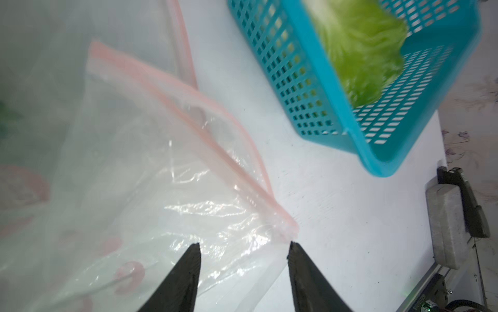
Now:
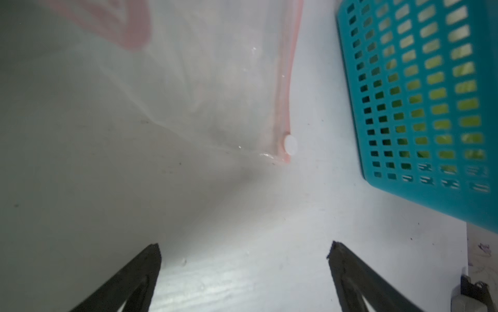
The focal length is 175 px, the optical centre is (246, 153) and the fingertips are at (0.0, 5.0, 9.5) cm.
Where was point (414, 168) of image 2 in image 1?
[323, 125]
